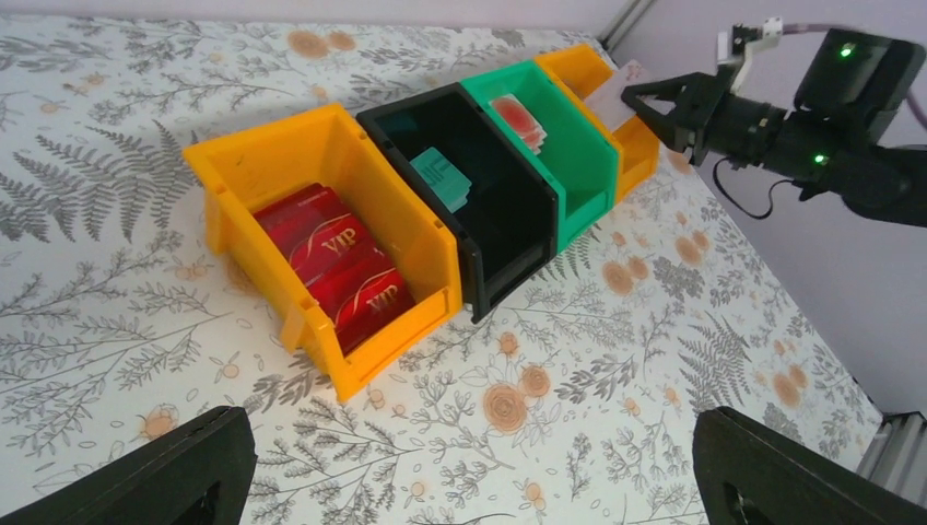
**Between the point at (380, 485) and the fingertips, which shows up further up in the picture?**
the fingertips

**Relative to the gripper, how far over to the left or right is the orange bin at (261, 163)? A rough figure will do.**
0.15 m left

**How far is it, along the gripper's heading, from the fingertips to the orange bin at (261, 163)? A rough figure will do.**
about 0.25 m

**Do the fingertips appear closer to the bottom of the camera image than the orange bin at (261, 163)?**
yes

